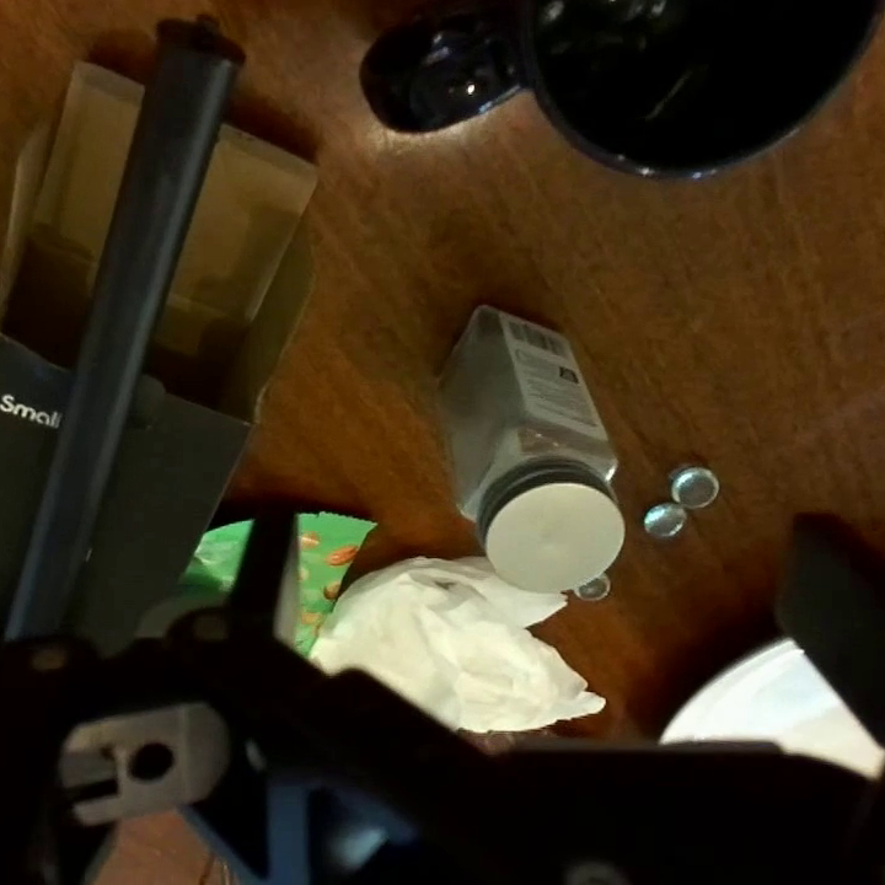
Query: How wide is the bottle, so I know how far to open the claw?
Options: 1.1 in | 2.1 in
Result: 2.1 in
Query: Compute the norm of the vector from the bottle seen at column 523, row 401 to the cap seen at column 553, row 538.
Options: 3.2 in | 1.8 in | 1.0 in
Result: 1.8 in
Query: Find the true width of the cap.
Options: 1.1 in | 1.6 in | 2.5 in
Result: 1.6 in
